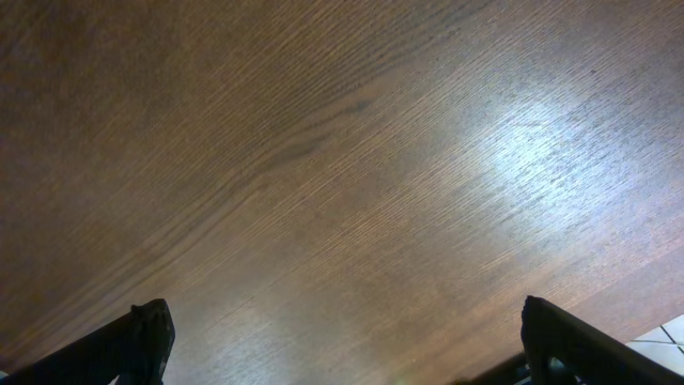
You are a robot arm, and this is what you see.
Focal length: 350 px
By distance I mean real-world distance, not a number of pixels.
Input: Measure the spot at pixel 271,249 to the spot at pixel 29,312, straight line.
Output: About 8.9 inches.
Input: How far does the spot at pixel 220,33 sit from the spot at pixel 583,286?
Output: Approximately 14.9 inches.
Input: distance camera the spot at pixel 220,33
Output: It's roughly 8.7 inches from the lens.
